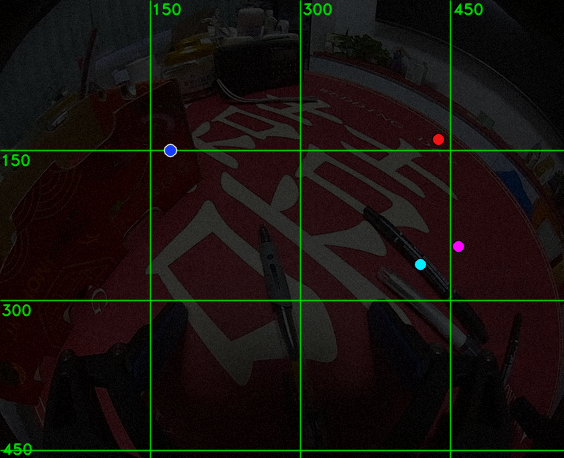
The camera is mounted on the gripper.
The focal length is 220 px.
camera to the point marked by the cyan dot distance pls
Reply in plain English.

That's 123 mm.

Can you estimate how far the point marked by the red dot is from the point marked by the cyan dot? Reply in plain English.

That's roughly 257 mm.

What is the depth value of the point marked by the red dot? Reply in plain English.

Looks like 238 mm.

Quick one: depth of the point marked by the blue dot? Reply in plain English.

I'd estimate 127 mm.

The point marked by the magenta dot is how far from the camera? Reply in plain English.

That's 136 mm.

